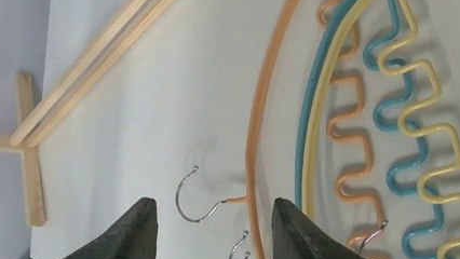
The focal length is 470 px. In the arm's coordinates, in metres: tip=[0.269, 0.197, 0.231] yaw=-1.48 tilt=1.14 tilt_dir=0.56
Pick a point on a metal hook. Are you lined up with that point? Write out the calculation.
Metal hook: at (237, 200)
Spot straight below the gripper: (453, 190)
Gap right in the image ≈ -0.185 m
Gap up in the image ≈ -0.012 m
Image right, in the arm's axes = (cos(yaw), sin(yaw)) = (cos(-1.48), sin(-1.48)) = (0.091, -0.996)
Image up, in the arm's axes = (-sin(yaw), cos(yaw)) = (0.996, 0.091)
Move = gap right * image right + gap up * image up = -0.185 * (0.091, -0.996) + (-0.012) * (0.996, 0.091) = (-0.029, 0.183) m
Target = tip + move = (0.269, 0.197) + (-0.029, 0.183) = (0.240, 0.380) m
Length of the move = sqrt((-0.029)^2 + 0.183^2) = 0.185 m
Lined up (within 0.02 m)? 0.185 >= 0.02, so no
